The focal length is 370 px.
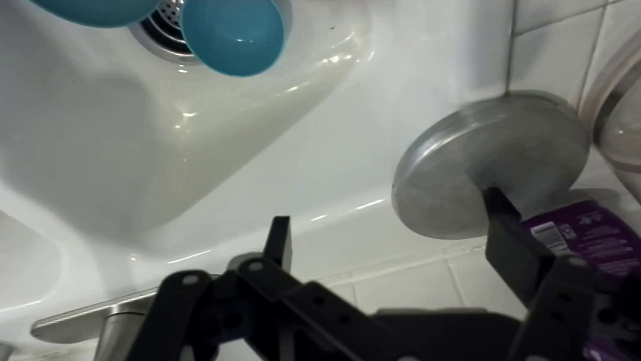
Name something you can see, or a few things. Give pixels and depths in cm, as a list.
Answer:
- purple bottle (591, 235): 31.7 cm
- lid (445, 201): 30.1 cm

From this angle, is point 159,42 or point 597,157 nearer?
point 597,157

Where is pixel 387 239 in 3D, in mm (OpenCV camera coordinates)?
(67, 58, 376)

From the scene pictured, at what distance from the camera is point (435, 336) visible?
0.087 metres

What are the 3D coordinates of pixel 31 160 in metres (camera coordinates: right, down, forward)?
(-0.267, -0.021, 0.337)

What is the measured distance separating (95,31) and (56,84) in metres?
0.069

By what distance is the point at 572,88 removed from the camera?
0.261 metres

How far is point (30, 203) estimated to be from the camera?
1.089 feet

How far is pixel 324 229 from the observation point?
0.352m

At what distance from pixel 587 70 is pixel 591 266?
197mm

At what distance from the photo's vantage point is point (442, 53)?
0.810 ft

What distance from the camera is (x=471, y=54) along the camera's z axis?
234 mm

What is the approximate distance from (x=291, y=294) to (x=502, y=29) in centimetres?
21.2

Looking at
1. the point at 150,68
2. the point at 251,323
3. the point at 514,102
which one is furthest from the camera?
the point at 150,68

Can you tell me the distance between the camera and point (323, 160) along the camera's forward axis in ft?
1.218

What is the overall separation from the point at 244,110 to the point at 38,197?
226 millimetres

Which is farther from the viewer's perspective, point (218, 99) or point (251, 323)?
point (218, 99)

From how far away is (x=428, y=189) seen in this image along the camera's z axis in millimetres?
288
